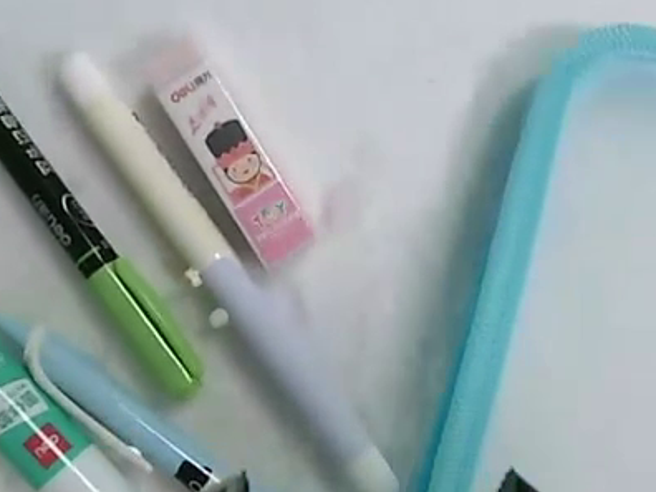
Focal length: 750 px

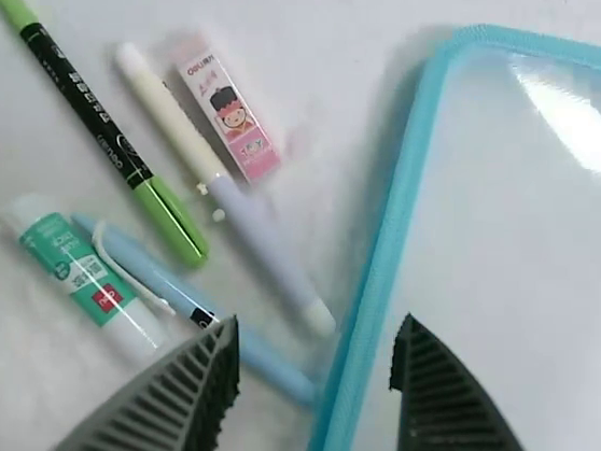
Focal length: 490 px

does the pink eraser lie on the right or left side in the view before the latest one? left
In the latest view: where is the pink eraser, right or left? left
